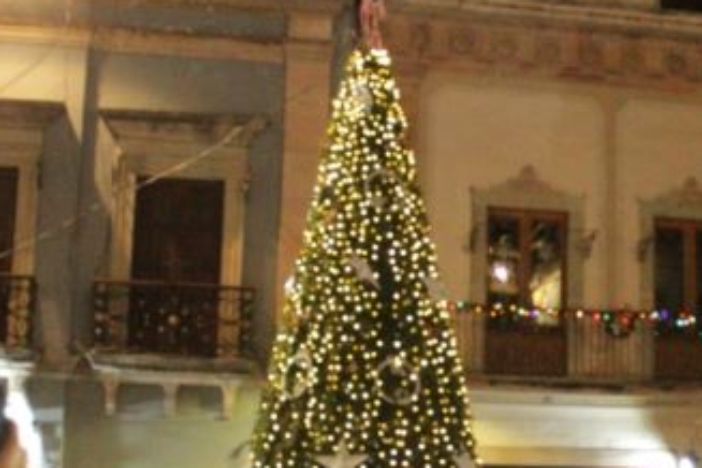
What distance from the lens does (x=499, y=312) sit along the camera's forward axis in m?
20.2

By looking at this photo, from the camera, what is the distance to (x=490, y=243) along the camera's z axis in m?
20.8

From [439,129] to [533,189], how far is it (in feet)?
5.01

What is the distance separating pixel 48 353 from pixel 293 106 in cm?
444

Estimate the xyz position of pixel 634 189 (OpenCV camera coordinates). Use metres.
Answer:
(3.94, -0.62, 21.10)

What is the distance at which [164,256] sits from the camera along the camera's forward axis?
1996 cm

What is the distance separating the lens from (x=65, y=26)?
2004 centimetres

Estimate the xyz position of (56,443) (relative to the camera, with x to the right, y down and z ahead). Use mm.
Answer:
(-3564, 2554, 18925)

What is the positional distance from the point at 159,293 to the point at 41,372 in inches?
67.8

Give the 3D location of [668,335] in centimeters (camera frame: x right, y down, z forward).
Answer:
(435, 139, 2068)

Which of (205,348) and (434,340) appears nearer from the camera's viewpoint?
(434,340)

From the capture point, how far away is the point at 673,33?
70.3 feet

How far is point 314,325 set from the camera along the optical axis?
14.1 m

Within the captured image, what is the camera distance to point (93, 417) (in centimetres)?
1909

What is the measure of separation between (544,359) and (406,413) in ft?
23.0

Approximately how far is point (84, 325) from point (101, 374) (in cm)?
74

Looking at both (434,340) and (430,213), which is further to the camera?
(430,213)

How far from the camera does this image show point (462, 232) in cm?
2058

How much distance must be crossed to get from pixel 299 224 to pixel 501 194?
292 centimetres

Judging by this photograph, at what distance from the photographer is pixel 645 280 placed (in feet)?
68.3
